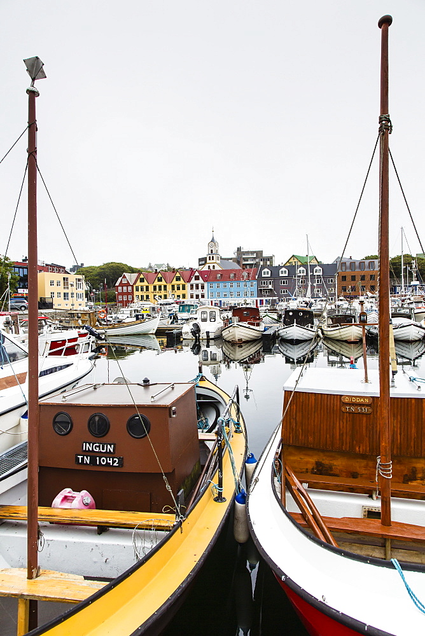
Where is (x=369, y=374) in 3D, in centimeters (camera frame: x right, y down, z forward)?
(344, 124, 830)

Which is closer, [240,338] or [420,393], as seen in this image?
[420,393]

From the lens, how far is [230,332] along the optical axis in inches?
1651

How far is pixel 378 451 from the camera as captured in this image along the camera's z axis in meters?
6.22

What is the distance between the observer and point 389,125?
4715 mm

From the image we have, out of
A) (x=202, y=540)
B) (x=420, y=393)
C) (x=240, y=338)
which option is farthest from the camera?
(x=240, y=338)

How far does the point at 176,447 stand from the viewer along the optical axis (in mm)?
5980

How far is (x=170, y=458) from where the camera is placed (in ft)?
18.6

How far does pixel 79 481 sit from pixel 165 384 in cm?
231

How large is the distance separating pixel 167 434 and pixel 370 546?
10.5 feet

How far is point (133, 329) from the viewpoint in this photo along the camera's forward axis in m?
52.2

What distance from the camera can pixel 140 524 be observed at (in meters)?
5.05

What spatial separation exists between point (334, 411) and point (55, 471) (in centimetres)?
465

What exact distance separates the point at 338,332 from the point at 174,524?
1540 inches

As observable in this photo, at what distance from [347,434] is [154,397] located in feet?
10.7

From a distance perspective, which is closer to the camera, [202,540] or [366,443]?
[202,540]

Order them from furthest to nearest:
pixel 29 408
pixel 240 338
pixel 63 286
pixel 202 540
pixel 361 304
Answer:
pixel 63 286 > pixel 240 338 > pixel 361 304 > pixel 202 540 > pixel 29 408

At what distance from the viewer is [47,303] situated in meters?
73.3

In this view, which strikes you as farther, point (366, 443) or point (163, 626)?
point (366, 443)

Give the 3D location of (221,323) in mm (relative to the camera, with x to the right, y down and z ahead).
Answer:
(1165, 683, 48062)

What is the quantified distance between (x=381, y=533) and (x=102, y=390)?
5.06 m

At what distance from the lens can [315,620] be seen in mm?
3963

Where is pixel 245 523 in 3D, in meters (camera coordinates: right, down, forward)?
(0.58, 3.66, 6.77)
